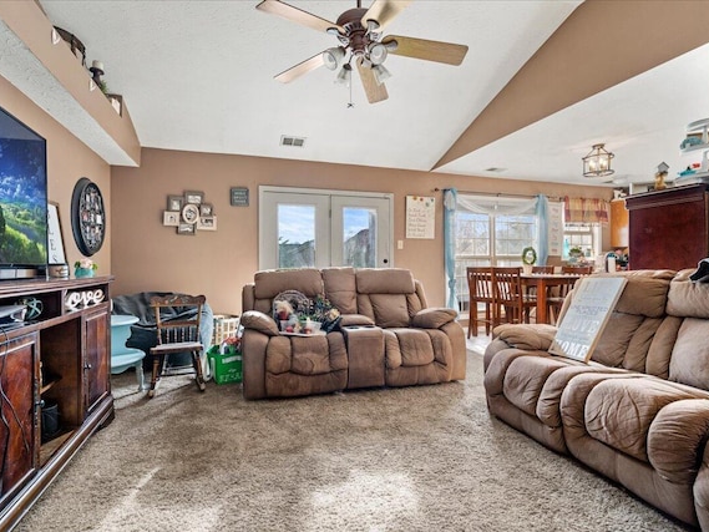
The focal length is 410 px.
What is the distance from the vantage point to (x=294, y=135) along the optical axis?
4.81 meters

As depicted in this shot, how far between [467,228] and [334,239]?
220 cm

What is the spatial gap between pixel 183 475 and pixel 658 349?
8.10 ft

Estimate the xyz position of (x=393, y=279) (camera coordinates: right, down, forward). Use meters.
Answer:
(0.37, 0.13, 3.98)

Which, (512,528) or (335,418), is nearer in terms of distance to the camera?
(512,528)

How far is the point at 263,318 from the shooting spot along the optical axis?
3.14m

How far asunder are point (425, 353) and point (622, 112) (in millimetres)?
2832

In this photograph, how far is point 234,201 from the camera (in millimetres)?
5054

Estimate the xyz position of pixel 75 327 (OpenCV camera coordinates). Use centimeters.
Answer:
(-147, 32, 215)

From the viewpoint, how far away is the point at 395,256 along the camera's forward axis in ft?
19.0

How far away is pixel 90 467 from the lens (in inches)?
78.8

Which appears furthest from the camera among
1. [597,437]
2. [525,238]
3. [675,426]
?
[525,238]

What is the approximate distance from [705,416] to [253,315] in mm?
2619

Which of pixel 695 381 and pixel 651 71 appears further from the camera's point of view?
pixel 651 71

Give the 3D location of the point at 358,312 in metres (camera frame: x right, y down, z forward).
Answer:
(0.03, 0.43, 3.80)

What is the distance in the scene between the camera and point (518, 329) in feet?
8.69

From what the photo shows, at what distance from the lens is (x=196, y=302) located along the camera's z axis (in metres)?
3.33

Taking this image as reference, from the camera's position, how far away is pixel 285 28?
3.33 metres

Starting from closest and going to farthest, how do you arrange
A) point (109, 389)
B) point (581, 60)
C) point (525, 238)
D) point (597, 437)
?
point (597, 437) → point (109, 389) → point (581, 60) → point (525, 238)

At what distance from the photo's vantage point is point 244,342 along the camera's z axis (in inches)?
119

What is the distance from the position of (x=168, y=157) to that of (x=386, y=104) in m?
2.62

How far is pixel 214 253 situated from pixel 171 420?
105 inches

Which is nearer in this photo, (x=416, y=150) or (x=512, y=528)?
(x=512, y=528)
